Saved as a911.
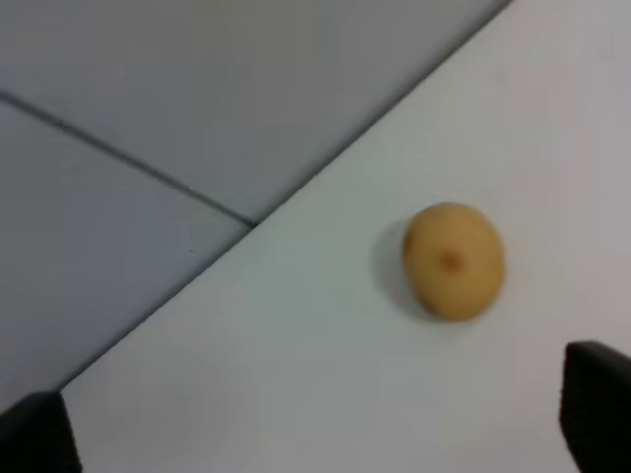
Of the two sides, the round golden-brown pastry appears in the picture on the right.
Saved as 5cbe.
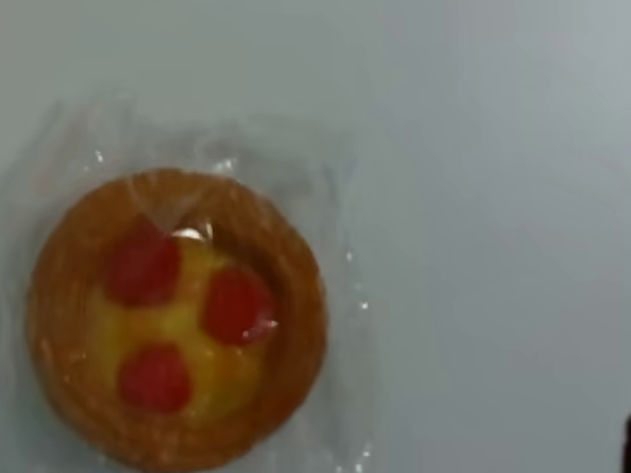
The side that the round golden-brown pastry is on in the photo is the left.
